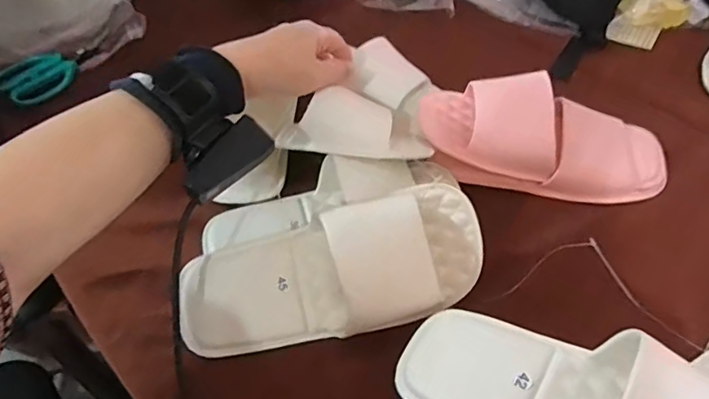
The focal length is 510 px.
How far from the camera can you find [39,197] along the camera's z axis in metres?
0.30

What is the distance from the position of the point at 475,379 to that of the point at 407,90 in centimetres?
32.5

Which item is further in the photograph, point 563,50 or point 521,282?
point 563,50

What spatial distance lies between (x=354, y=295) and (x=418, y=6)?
0.49 metres

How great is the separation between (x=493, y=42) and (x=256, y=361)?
50.8 cm

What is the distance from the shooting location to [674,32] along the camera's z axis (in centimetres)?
69.8

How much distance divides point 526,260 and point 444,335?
14.6 centimetres

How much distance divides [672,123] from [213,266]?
0.53 m

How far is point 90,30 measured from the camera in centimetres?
67.3

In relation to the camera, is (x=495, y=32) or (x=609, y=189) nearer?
(x=609, y=189)

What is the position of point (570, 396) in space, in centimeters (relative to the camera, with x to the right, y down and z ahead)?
(13.1, 11.9, 30.9)

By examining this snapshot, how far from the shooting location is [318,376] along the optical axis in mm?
392

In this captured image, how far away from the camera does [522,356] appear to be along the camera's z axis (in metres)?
0.33

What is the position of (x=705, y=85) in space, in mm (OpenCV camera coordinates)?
(426, -138, 615)

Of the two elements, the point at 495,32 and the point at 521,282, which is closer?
the point at 521,282

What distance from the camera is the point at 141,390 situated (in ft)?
1.24

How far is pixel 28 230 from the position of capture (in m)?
0.30

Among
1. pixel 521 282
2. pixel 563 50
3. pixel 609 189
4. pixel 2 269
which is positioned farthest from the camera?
pixel 563 50

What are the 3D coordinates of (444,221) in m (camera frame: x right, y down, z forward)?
(0.071, 0.018, 0.403)

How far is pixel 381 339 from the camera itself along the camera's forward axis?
0.40 m

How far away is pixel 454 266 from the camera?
397mm

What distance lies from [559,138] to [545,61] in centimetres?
22.0

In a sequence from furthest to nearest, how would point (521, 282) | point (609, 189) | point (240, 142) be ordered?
1. point (609, 189)
2. point (521, 282)
3. point (240, 142)
